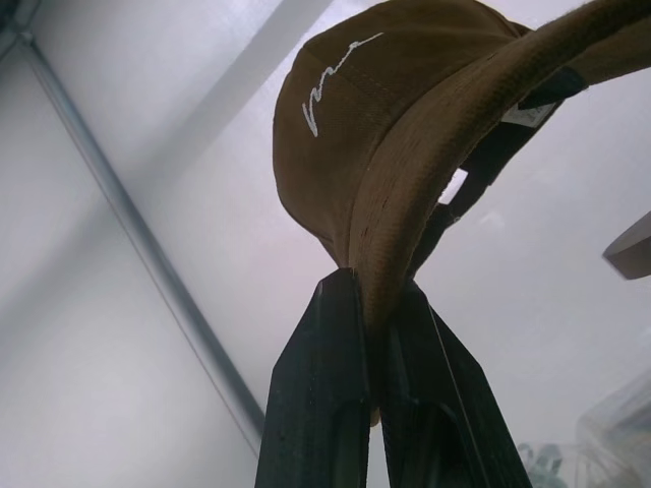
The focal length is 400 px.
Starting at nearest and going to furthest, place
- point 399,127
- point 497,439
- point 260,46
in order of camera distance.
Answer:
1. point 497,439
2. point 399,127
3. point 260,46

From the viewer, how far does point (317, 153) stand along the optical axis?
0.506ft

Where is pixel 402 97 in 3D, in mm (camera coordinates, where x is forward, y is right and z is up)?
(124, 24, 46)

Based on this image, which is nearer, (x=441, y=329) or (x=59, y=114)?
(x=441, y=329)

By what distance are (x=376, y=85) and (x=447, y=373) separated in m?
0.098

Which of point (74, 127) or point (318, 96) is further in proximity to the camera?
point (74, 127)

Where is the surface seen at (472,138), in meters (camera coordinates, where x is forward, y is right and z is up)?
(0.069, 0.025, 0.018)

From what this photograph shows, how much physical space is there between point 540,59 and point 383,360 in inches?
2.27

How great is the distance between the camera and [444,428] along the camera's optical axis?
6.2 centimetres

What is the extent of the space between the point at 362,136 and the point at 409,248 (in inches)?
2.75

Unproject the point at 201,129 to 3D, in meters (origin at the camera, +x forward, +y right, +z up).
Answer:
(0.777, -0.237, 0.225)

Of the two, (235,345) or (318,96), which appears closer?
(318,96)

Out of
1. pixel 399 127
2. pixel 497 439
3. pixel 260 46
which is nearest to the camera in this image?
pixel 497 439

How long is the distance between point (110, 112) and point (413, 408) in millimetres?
991

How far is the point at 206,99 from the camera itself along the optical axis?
764mm

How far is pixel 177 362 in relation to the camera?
2.609 feet

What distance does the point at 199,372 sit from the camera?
2.567ft

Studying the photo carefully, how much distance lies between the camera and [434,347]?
70 millimetres

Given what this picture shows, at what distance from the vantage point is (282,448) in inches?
2.36

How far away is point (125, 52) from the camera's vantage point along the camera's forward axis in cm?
83.0

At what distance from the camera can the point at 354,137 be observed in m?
0.137

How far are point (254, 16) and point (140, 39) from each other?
271 mm
